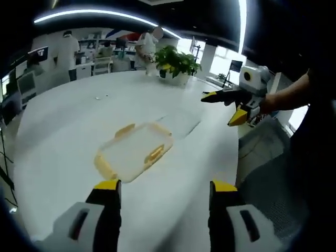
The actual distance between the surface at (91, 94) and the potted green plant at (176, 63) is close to 23.9 inches.
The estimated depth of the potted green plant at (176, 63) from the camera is 27.9 inches.
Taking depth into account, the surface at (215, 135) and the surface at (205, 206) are 10.4 inches apart.
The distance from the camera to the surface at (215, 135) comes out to 14.8 inches.
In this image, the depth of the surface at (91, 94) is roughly 17.7 inches.
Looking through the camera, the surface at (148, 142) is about 10.9 inches away.
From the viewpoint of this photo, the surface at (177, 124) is 14.8 inches away.
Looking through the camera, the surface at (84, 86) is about 20.7 inches away.
